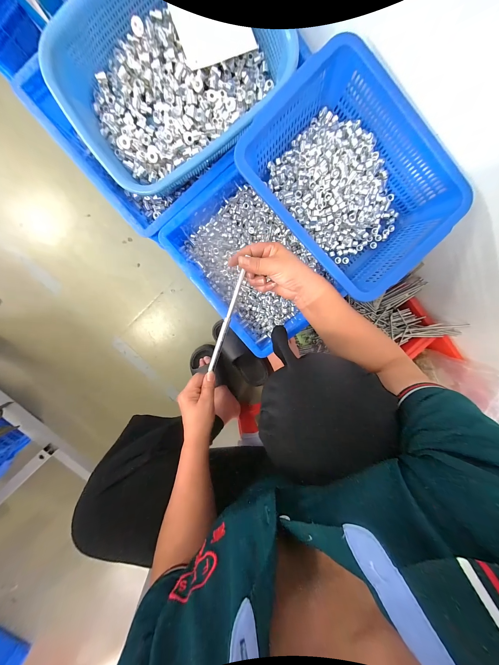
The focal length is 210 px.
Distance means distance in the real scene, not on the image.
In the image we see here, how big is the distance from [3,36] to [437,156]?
2.747ft

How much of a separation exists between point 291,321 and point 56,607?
178.0 cm

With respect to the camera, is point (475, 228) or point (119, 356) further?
point (119, 356)

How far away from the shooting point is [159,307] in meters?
0.702

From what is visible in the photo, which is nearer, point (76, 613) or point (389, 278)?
point (389, 278)

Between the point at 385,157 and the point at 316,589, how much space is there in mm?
554

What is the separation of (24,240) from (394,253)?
100.2cm

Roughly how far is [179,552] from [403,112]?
0.696m

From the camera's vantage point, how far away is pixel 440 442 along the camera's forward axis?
18.4 centimetres

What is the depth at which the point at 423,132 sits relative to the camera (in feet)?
0.993

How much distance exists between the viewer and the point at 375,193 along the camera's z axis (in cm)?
36.5

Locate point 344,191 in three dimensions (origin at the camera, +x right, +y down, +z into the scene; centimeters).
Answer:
(15.8, -23.3, 34.8)

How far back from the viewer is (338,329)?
1.131 ft

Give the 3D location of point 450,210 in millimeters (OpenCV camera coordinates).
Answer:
(308, -187, 322)

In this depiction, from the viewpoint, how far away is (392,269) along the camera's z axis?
331mm

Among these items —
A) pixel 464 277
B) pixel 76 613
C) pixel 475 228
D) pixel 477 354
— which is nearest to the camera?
pixel 475 228

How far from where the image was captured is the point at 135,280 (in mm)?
691

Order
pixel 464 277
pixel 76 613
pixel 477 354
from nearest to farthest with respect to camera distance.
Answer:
1. pixel 464 277
2. pixel 477 354
3. pixel 76 613

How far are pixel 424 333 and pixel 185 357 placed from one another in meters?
0.740

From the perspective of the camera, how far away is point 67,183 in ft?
2.017

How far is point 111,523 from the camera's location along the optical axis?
12.91 inches

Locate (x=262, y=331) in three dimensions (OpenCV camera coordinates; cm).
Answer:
(2.8, -0.3, 47.0)

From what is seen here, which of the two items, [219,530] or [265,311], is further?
[265,311]
